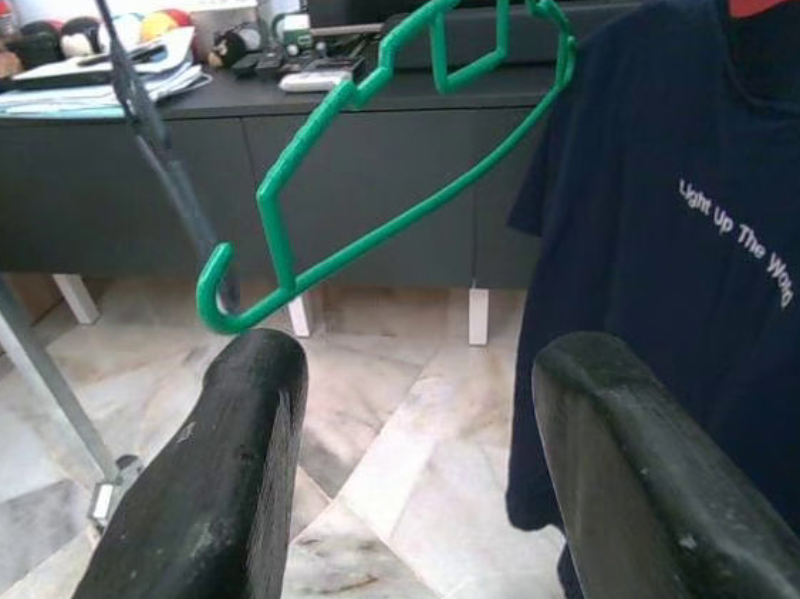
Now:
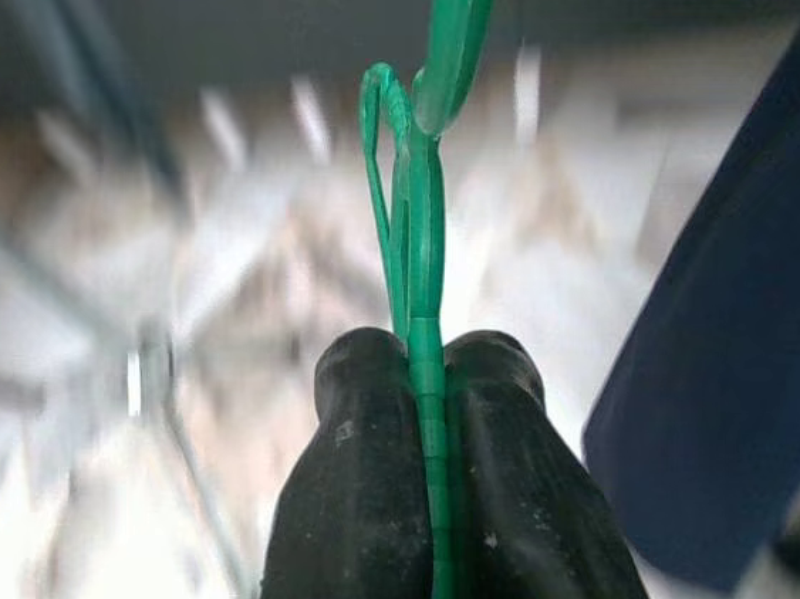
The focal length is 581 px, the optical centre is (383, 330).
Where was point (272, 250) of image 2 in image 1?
hidden
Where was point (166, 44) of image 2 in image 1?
[190, 231]
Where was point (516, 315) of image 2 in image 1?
[454, 497]
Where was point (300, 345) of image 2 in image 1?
hidden
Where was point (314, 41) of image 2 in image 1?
[311, 248]
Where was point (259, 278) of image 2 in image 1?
hidden
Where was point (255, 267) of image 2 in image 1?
hidden
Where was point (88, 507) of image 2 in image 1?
out of view
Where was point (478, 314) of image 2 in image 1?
[420, 492]
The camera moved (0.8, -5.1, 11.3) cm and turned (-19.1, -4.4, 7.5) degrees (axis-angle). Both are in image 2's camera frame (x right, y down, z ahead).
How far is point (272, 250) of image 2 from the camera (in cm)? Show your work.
In image 1: hidden, so can't triangulate
Estimated depth ≈ 108.0 cm
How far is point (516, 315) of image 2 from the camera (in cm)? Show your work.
In image 1: (454, 497)
Lens distortion: small
Without the rotation = (454, 497) rotated by (19.1, 4.4, -7.5) degrees = (505, 287)
Disparity in y = 287 - 315 = -28 px
Pixels from centre = 287 - 330 = -43 px
Depth = (focal length × move down - pixels from centre × move ahead) / disparity = (581 × (-5.1) - (-43) × 11.3) / (-28) = (-2963.1 - (-485.9)) / (-28) = -2477.2 / (-28) = 88.5 cm
